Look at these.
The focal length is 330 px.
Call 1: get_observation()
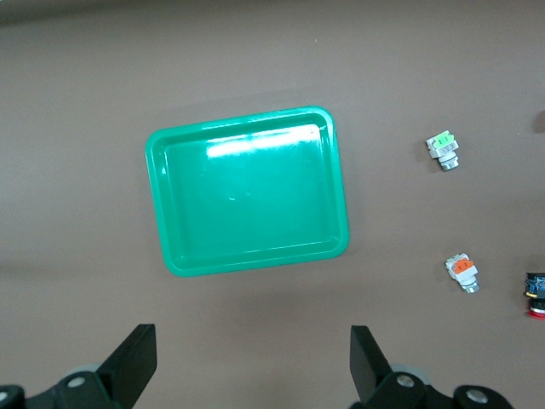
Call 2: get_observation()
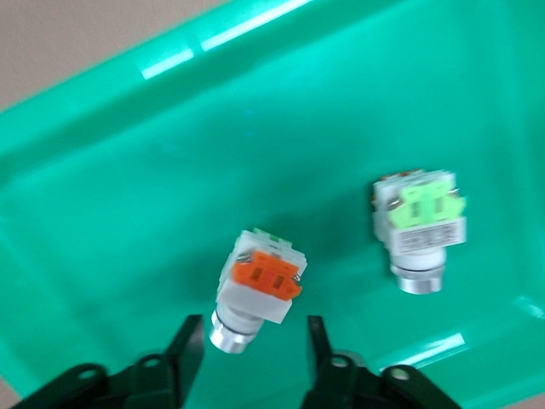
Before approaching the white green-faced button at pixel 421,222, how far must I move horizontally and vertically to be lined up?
Right by 8.0 centimetres / up by 5.6 centimetres
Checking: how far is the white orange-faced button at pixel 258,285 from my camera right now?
~15.6 centimetres
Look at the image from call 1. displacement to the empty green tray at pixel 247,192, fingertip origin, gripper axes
Left by 4.1 centimetres / up by 5.3 centimetres / forward by 43.9 centimetres
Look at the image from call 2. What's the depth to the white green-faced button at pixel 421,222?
~15.6 centimetres
